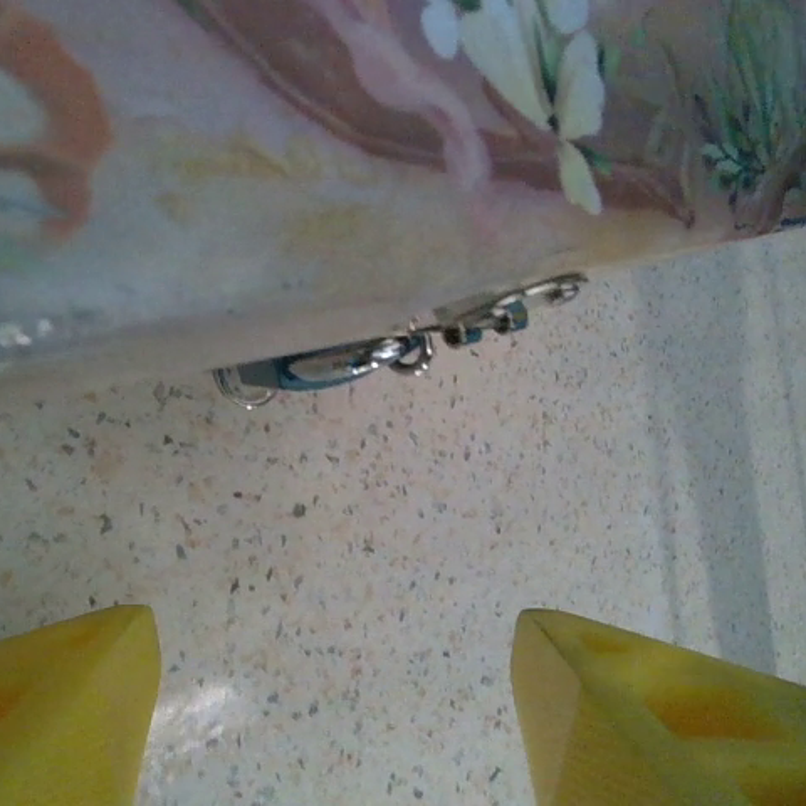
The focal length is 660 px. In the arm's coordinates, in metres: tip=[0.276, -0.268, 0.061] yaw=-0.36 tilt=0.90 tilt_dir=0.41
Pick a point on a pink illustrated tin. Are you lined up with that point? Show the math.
Pink illustrated tin: at (293, 151)
Going straight down, the gripper lands at: (168, 592)
Error right in the picture ≈ -0.034 m, after correcting for the viewing angle (in raw pixels, the point is right of the landing spot)
Error up in the picture ≈ 0.049 m
Picture right, in the arm's axes = (cos(yaw), sin(yaw)) = (cos(-0.36), sin(-0.36)) = (0.936, -0.352)
Picture up, in the arm's axes = (-sin(yaw), cos(yaw)) = (0.352, 0.936)
Move = error right × picture right + error up × picture up = -0.034 × (0.936, -0.352) + 0.049 × (0.352, 0.936) = (-0.015, 0.058) m
Target = tip + move = (0.276, -0.268) + (-0.015, 0.058) = (0.261, -0.210) m
Length of the move = √((-0.015)² + 0.058²) = 0.060 m
Lined up (within 0.02 m)? 0.060 ≥ 0.02, so no
